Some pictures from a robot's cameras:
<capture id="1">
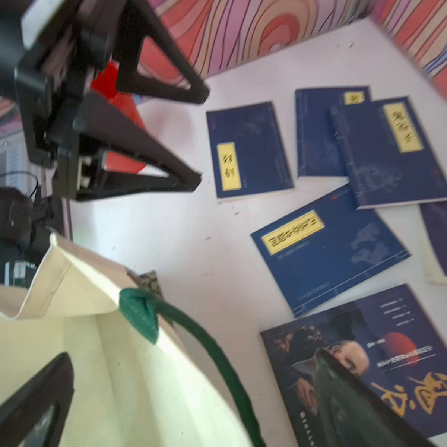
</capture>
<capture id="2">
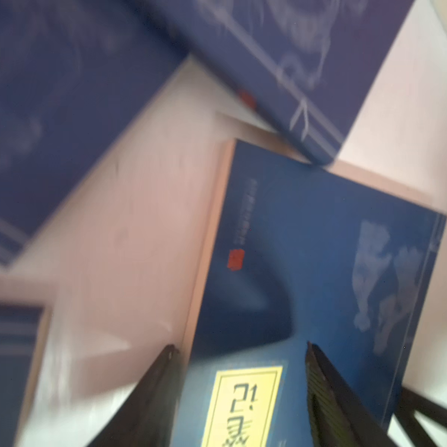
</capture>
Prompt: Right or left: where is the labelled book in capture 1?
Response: Right.

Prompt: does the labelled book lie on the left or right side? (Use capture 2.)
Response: Right.

